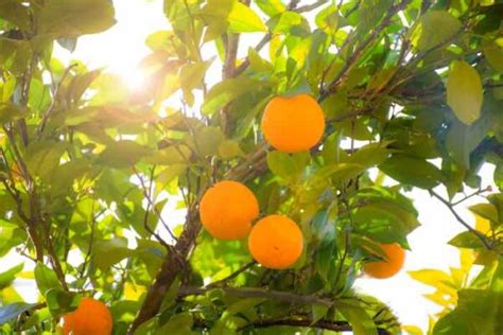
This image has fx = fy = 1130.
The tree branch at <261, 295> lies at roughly 1.45 m from the camera.
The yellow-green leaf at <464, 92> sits 1.36 m from the camera.
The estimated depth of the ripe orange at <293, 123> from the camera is 1.28 m.
